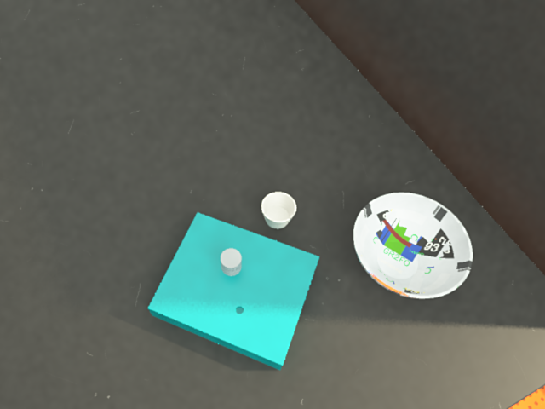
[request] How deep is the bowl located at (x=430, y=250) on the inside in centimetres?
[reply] approx. 6.9 centimetres
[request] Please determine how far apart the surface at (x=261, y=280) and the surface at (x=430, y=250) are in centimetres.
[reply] approx. 28.0 centimetres
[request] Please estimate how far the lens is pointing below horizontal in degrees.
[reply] approx. 60°
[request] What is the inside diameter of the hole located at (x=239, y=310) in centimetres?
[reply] approx. 1.2 centimetres
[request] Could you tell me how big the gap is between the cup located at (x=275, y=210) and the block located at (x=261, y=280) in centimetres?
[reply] approx. 3.1 centimetres
